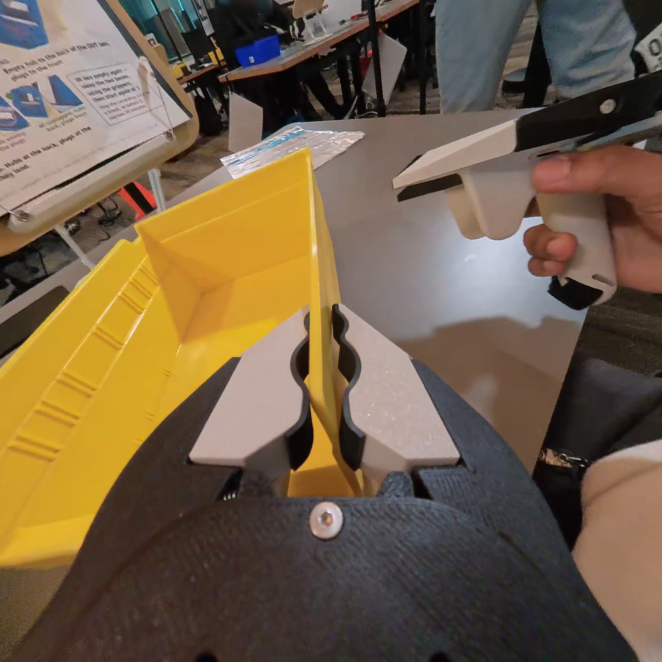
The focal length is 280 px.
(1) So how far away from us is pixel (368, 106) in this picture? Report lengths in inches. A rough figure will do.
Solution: 119 inches.
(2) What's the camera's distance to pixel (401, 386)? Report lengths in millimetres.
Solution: 84 millimetres.
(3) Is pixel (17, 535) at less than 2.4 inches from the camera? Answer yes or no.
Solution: No.
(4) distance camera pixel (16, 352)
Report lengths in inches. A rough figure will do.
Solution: 7 inches.
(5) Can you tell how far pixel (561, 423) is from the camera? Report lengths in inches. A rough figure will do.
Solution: 9 inches.
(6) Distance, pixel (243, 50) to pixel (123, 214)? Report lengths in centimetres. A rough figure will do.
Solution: 190 centimetres.
